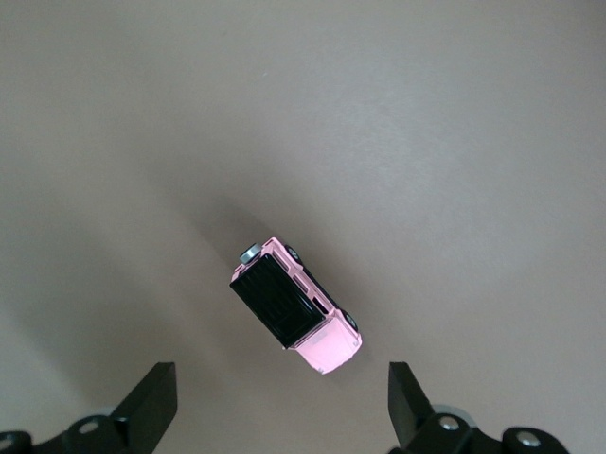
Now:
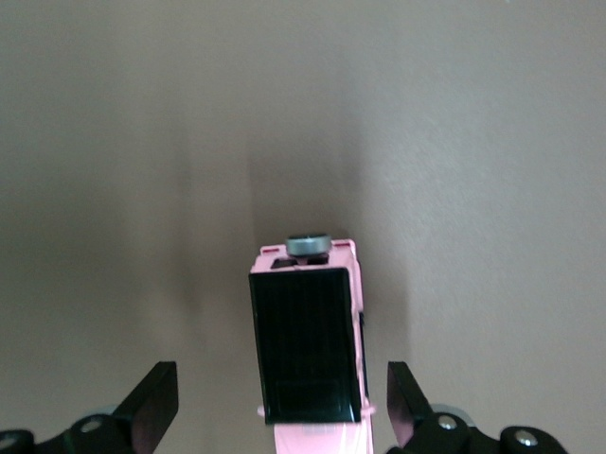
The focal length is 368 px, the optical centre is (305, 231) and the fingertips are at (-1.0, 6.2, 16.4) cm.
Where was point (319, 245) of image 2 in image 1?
[255, 250]
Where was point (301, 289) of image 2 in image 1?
[254, 275]
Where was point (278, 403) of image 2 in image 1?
[283, 334]
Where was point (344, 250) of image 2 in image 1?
[270, 244]
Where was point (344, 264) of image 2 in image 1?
[270, 251]
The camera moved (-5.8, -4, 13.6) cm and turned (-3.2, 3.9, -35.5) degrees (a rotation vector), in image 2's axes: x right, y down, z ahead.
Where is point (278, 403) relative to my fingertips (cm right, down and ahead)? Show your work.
In image 1: (283, 334)
Lens distortion: small
Corrected for the turn = (283, 334) rotated by (3.2, -3.9, 35.5) degrees = (210, 275)
Shift in y = 275 - 403 = -128 px
Pixels from centre = 275 - 231 = 44 px
Depth = (focal length * move down - pixels from centre * move ahead) / shift = (368 * (-4) - 44 * 13.6) / (-128) = (-1472 - 598.4) / (-128) = -2070.4 / (-128) = 16.2 cm
Right of the camera = (x - centre x) * depth / focal length = (278 - 305) * 16.2 / 368 = -1.2 cm
Down from the camera = (y - centre y) * depth / focal length = (403 - 231) * 16.2 / 368 = 7.6 cm
Offset = (right, down, depth) - fingertips = (-1.2, 7.6, 16.2) - (-1.0, 6.2, 16.4) = (-0.2, 1.4, -0.2) cm
Between the fingers? maybe
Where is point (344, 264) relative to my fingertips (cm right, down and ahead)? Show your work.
In image 1: (270, 251)
Lens distortion: small
Corrected for the turn = (270, 251) rotated by (3.2, -3.9, 35.5) degrees = (247, 200)
Shift in x = 247 - 344 = -97 px
Pixels from centre = 247 - 305 = -58 px
Depth = (focal length * move right - pixels from centre * move ahead) / shift = (368 * (-5.8) - (-58) * 13.6) / (-97) = (-2134.4 - (-788.8)) / (-97) = -1345.6 / (-97) = 13.9 cm
Right of the camera = (x - centre x) * depth / focal length = (344 - 305) * 13.9 / 368 = 1.5 cm
Down from the camera = (y - centre y) * depth / focal length = (264 - 231) * 13.9 / 368 = 1.2 cm
Offset = (right, down, depth) - fingertips = (1.5, 1.2, 13.9) - (-1.0, 6.2, 16.4) = (2.5, -5.0, -2.5) cm
Between the fingers? no
